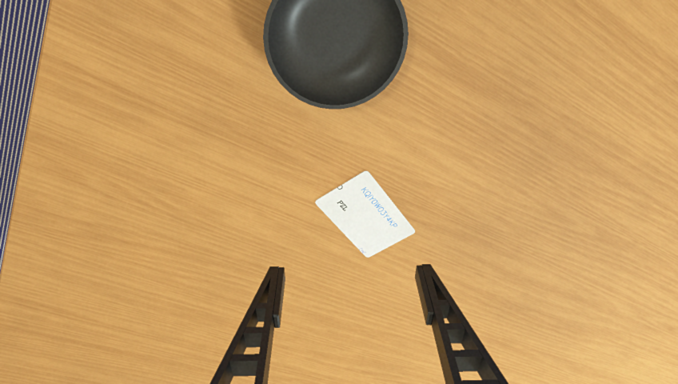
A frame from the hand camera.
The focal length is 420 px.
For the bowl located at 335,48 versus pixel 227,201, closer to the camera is the bowl located at 335,48.
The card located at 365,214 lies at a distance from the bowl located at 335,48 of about 5.9 inches.
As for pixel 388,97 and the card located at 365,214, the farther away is the card located at 365,214.
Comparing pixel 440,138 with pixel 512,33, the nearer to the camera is pixel 512,33.
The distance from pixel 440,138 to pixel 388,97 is 2.2 inches.
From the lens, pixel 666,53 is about 12.0 inches away.
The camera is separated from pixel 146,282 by 15.9 inches.
